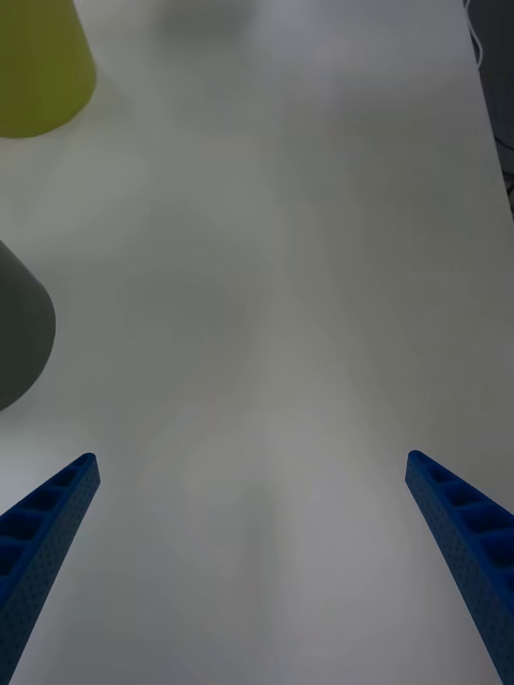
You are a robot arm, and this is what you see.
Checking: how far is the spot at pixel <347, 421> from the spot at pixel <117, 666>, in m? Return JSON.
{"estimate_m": 0.256}
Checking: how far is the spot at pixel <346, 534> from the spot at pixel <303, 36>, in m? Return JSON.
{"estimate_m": 0.531}
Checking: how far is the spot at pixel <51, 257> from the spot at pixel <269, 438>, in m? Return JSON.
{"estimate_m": 0.281}
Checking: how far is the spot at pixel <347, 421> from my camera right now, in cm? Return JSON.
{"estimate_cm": 35.0}
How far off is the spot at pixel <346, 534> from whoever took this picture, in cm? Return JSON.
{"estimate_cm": 32.5}
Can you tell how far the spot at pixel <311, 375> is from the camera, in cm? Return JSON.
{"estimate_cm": 36.4}
